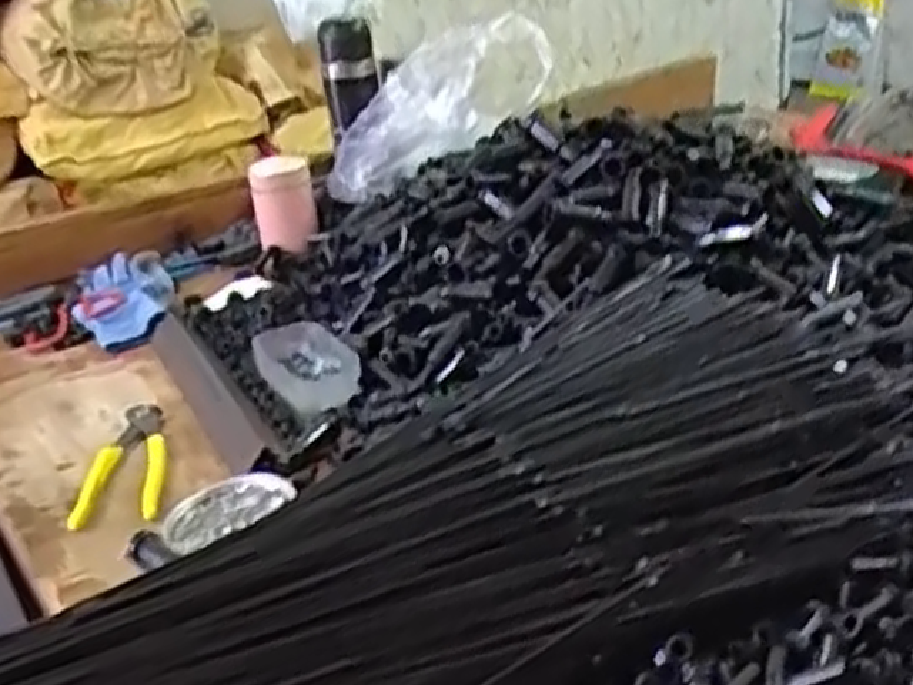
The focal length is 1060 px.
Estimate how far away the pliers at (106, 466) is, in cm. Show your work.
Edge pixels: (133, 406), (81, 530)
Physical size parallel to the image plane: about 10.7 cm
Size in pixels = sqrt((133 - 81)^2 + (530 - 406)^2) = 134 px
Depth = focal length * physical size / size in pixels = 1060 * 10.7 / 134 = 84.6 cm
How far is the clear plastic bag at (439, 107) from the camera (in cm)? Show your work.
Edge pixels: (326, 179), (554, 56)
Physical size parallel to the image plane: about 28.1 cm
Size in pixels = sqrt((554 - 326)^2 + (179 - 56)^2) = 259 px
Depth = focal length * physical size / size in pixels = 1060 * 28.1 / 259 = 115.0 cm
